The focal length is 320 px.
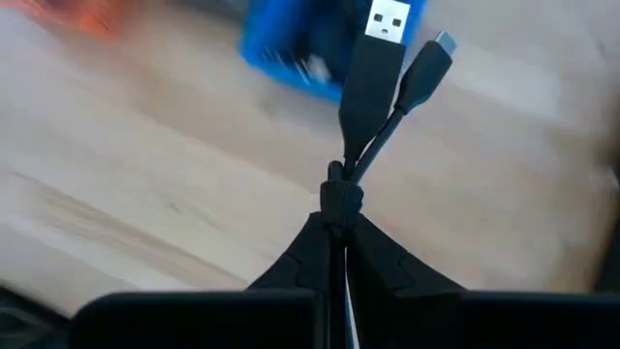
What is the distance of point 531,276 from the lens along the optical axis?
0.265 metres

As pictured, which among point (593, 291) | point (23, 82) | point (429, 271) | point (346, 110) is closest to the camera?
point (429, 271)

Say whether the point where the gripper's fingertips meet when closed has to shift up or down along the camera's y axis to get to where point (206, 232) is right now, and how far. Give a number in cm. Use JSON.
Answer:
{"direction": "down", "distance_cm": 3.3}

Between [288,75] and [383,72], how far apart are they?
0.157 m

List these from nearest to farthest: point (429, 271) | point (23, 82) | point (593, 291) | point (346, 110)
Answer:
point (429, 271), point (346, 110), point (593, 291), point (23, 82)

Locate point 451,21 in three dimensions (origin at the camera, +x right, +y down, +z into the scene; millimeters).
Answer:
(129, -136, 282)

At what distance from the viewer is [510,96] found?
0.905 ft

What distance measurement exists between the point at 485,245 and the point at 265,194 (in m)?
0.193

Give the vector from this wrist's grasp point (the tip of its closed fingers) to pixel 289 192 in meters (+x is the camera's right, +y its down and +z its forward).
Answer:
(-0.027, -0.002, 0.165)

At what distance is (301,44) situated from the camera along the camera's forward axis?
0.860ft

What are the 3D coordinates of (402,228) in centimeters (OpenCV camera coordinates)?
(8.1, 4.7, 27.0)

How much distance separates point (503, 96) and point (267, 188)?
0.222 meters

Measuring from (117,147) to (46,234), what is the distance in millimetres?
98

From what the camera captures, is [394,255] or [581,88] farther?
[581,88]

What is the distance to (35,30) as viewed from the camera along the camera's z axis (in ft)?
0.945

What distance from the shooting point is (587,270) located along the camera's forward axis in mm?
264

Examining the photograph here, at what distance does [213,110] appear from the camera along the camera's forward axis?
28.0 centimetres

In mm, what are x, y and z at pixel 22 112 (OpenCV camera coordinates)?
(-258, -54, 283)

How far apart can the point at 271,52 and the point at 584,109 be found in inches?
10.80

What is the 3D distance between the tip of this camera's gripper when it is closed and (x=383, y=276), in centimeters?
4.4

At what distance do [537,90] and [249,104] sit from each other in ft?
0.835

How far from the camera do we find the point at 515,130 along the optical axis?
274 millimetres

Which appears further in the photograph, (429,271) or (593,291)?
(593,291)

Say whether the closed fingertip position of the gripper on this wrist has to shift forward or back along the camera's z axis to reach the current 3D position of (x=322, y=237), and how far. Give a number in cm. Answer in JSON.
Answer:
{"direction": "back", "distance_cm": 2.5}

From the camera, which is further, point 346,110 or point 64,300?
point 64,300

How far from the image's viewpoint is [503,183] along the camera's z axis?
271 mm

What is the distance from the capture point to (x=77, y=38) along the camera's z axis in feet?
0.941
